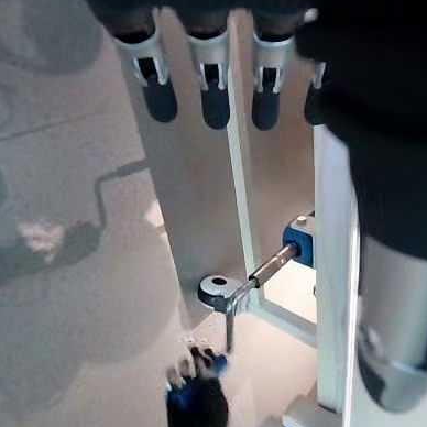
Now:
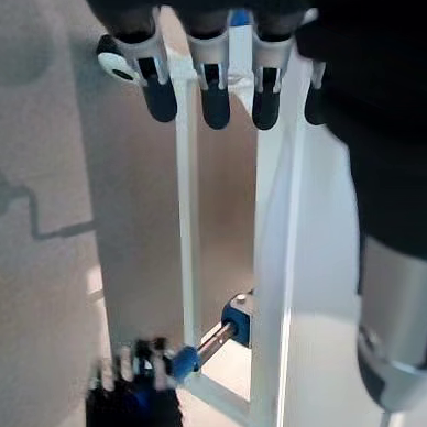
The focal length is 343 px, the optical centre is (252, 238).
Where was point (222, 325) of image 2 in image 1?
[283, 246]
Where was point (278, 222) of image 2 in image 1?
hidden
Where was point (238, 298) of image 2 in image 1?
[298, 220]
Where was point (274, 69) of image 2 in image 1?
on the gripper
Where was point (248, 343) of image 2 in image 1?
[312, 264]
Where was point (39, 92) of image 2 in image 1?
[73, 20]
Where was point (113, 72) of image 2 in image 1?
out of view
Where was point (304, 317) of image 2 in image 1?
hidden
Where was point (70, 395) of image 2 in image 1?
[149, 321]
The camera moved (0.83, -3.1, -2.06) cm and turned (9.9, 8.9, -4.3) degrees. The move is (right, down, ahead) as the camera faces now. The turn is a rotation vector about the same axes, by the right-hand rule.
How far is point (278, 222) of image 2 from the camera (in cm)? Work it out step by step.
Same point in image 1: hidden, so can't triangulate
Depth ~ 37.3 cm
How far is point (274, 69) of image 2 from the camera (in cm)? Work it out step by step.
Same point in image 1: it moves with the camera, so can't triangulate
Depth ~ 14.7 cm
